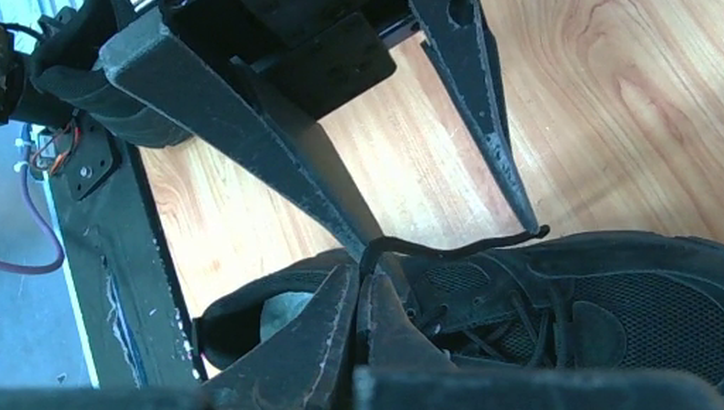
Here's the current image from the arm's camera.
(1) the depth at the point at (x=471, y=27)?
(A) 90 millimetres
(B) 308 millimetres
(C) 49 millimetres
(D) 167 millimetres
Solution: (D)
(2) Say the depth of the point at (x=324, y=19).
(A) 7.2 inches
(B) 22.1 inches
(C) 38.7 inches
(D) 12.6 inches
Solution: (A)
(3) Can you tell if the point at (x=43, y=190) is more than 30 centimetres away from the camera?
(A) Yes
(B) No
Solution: (A)
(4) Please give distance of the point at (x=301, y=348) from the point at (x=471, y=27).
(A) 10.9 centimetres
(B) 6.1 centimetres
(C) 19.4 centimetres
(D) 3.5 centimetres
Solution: (A)
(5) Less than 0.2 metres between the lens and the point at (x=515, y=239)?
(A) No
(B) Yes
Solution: (A)
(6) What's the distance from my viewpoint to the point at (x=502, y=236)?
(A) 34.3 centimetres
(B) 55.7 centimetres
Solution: (A)
